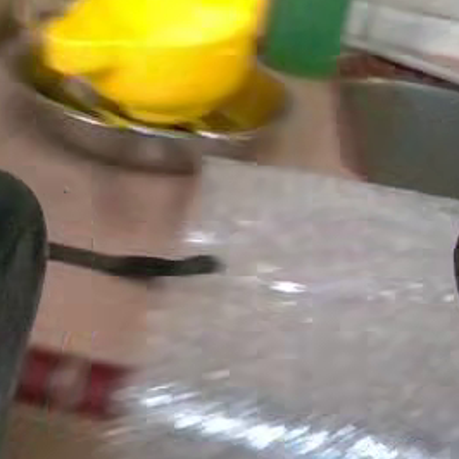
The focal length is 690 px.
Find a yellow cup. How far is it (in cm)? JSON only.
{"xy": [164, 50], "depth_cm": 35.1}
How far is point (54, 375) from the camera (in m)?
0.217
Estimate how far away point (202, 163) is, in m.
0.329
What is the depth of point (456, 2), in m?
0.677
